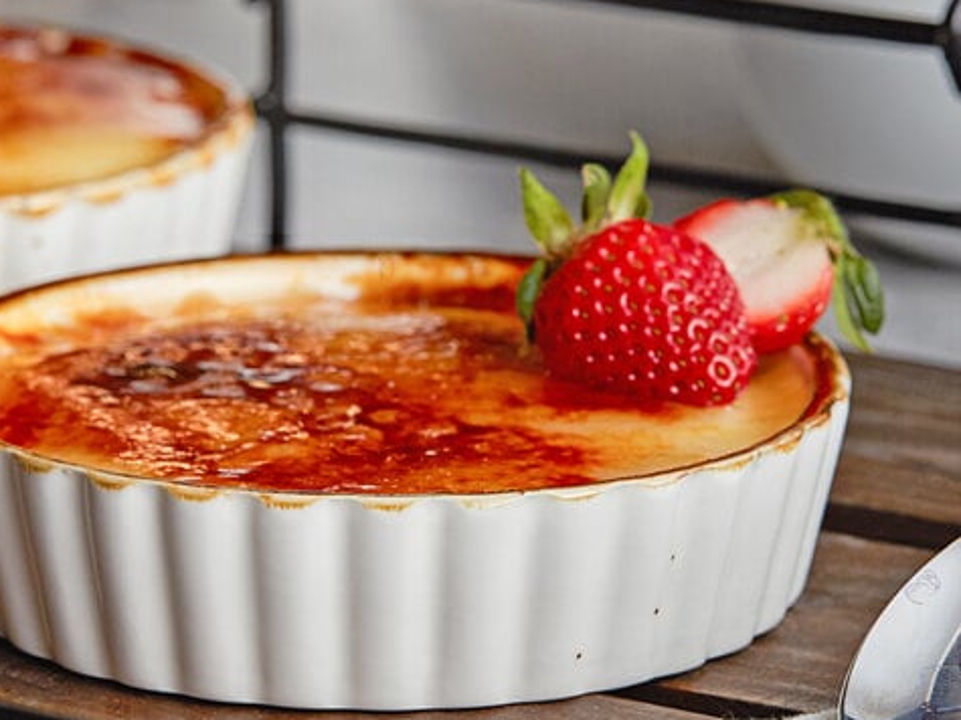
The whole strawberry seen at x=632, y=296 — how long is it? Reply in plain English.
That's around 41 mm.

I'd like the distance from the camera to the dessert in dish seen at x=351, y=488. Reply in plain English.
Roughly 463 mm.

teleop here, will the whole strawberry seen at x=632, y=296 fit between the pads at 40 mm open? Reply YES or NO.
YES

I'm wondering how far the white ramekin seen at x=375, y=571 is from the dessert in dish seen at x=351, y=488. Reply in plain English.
12 mm

